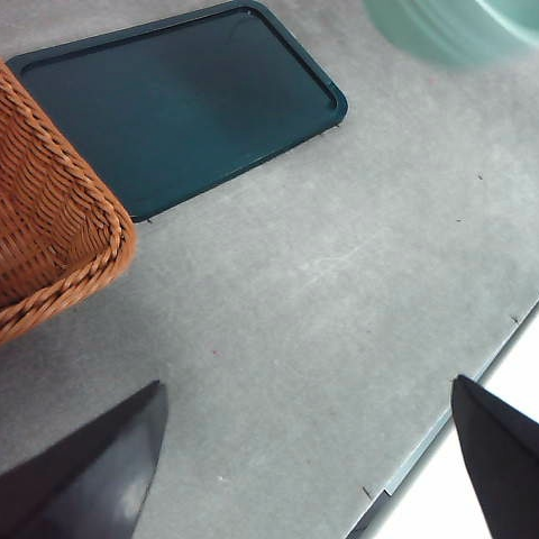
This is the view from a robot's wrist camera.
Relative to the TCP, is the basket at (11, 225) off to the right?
no
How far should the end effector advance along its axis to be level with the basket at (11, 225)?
roughly 21.5 cm
